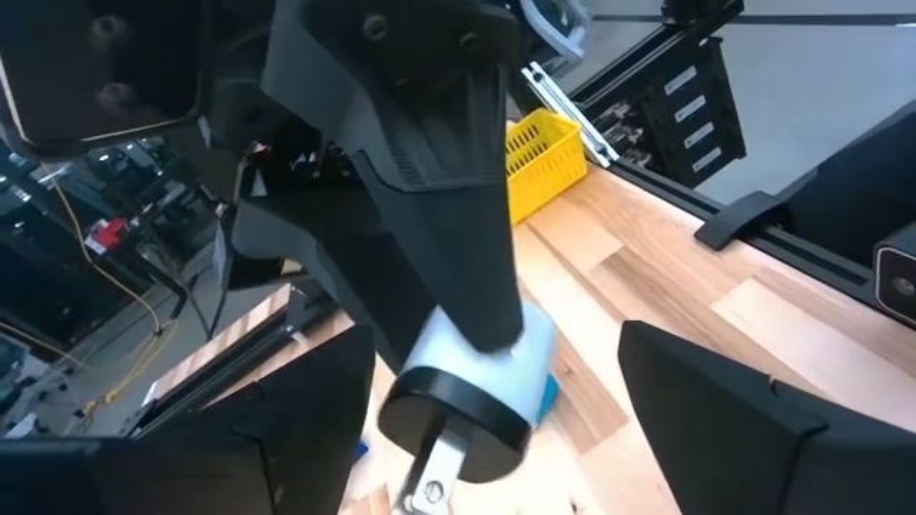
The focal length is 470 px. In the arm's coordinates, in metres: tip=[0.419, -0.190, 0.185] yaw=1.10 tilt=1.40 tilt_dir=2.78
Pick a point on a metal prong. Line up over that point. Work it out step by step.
Metal prong: pixel (428, 479)
Where the gripper would land: (504, 343)
Offset right in the picture ≈ -0.016 m
Offset up in the picture ≈ -0.033 m
Picture right, in the arm's axes = (cos(yaw), sin(yaw)) = (cos(1.10), sin(1.10)) = (0.454, 0.891)
Picture up, in the arm's axes = (-sin(yaw), cos(yaw)) = (-0.891, 0.454)
Move = offset right × picture right + offset up × picture up = -0.016 × (0.454, 0.891) + (-0.033) × (-0.891, 0.454) = (0.022, -0.029) m
Goal = tip + move = (0.419, -0.190) + (0.022, -0.029) = (0.441, -0.219) m
Distance to move = √(0.022² + (-0.029)²) = 0.036 m
Lined up to begin with (within 0.02 m)? 0.036 ≥ 0.02, so no
